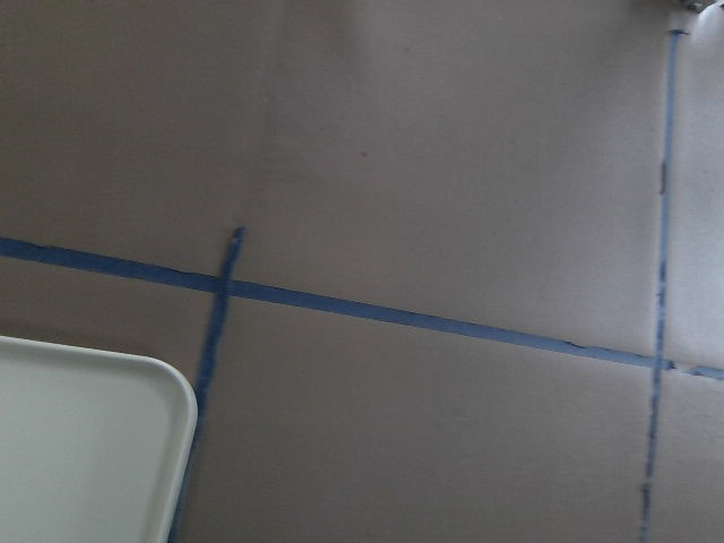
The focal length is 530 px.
### How far is pixel x=705, y=60 from where the picture was taken (centimetres)?
56.2

### How far is pixel x=613, y=416 from where the picture was taken (centimetres)?
45.6

### How far is pixel x=447, y=242 from where the picture was taken (centimetres)?
40.0

### How far is pixel x=42, y=103 from where the picture was taken (centimetres)?
29.3

### How far is pixel x=282, y=139 from where the picture was taken (centimetres)?
35.1

### How far is pixel x=531, y=106 from where the picture was taken (centimetres)?
44.9

### how far away is pixel x=447, y=242 from pixel x=613, y=416
I need it in centimetres.
22.0

### Please compute the straight-line distance between pixel x=531, y=106 and pixel x=705, y=60. I need it in centimetres.
26.7

